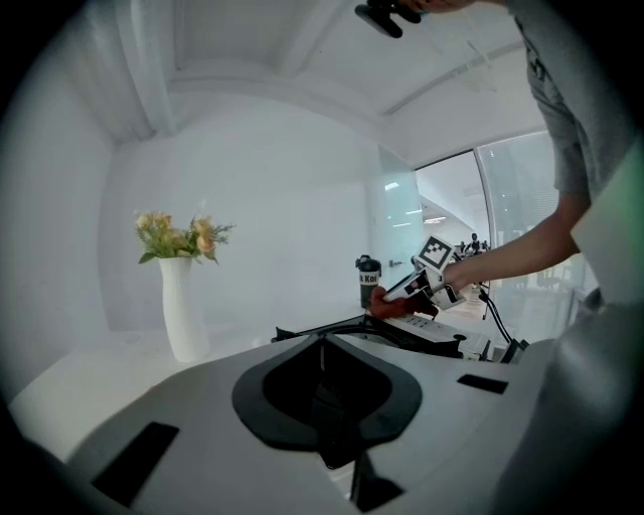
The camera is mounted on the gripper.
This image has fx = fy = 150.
Query: I want to know how far pixel 409,322 is from the camera. In centimetres, please.
Result: 26.7 centimetres.
Query: How far is pixel 227,188 located from pixel 186,284? In centimetres, please.
Result: 84.0 centimetres.
Query: Find the distance between pixel 435,142 and pixel 433,140. In centimetres, please.
Result: 3.6 centimetres.
Query: Pixel 433,140 or pixel 186,284, which one's closer?
Result: Pixel 186,284.
Query: am i right that pixel 259,212 is further from camera than pixel 435,142
Answer yes or no.
Result: No.
Query: Tell me the distance from the viewpoint to pixel 283,291. In centimetres, please.
Result: 102.3 centimetres.
Query: Find the depth of pixel 227,188. In centimetres, please.
Result: 85.2 centimetres.
